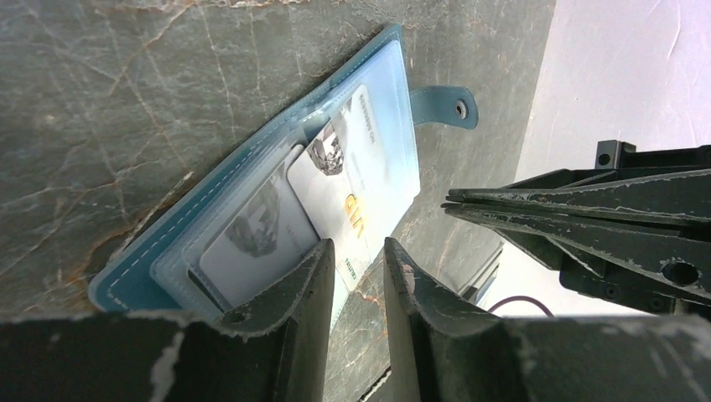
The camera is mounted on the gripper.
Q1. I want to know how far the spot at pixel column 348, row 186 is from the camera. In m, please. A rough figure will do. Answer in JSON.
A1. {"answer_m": 0.15}

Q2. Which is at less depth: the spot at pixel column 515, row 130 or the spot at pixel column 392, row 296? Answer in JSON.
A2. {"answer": "spot at pixel column 392, row 296"}

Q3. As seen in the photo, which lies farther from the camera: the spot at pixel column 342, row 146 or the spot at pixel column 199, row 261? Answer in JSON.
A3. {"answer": "spot at pixel column 342, row 146"}

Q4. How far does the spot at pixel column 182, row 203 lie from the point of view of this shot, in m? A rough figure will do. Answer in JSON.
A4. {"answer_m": 0.10}

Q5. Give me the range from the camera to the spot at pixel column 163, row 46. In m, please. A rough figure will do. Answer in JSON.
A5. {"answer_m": 0.09}

